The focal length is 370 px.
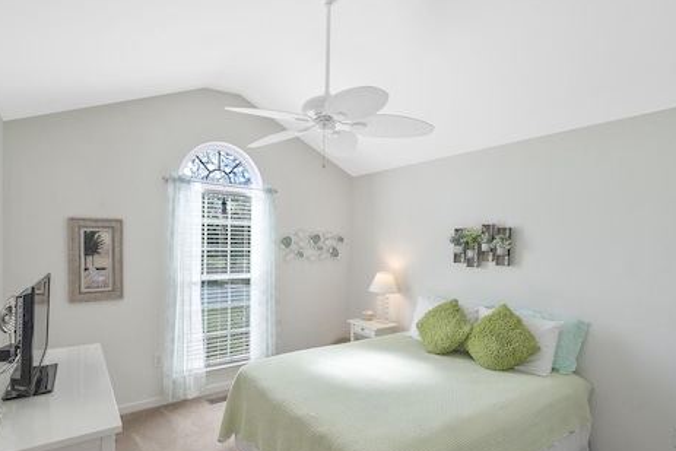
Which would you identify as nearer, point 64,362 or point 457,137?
point 64,362

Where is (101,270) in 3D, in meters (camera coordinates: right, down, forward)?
(-1.97, 0.38, 2.97)

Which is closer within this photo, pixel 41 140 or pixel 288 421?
pixel 288 421

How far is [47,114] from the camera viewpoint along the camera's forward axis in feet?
9.22

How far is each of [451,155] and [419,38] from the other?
145 cm

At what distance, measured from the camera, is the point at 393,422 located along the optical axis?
174 centimetres

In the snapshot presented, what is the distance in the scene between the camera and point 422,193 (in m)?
3.88

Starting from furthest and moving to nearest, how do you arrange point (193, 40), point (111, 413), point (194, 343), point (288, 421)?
point (194, 343)
point (193, 40)
point (288, 421)
point (111, 413)

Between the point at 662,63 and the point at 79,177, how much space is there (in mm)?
3920

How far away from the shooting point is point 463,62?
2510 millimetres

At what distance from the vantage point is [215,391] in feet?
11.6

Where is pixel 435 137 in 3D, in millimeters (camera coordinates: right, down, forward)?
(862, -769, 3449)

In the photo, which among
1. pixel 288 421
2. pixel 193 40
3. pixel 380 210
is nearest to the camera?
pixel 288 421

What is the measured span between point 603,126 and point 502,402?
1979mm

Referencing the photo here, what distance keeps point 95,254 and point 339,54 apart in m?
2.47

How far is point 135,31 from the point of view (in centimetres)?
198

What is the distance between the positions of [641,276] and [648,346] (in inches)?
17.2

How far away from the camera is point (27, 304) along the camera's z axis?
143 cm

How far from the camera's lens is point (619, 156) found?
2603 millimetres

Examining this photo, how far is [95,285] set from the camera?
9.65ft

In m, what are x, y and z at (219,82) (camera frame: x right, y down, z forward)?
(-1.10, -1.30, 3.46)

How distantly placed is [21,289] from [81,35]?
198cm
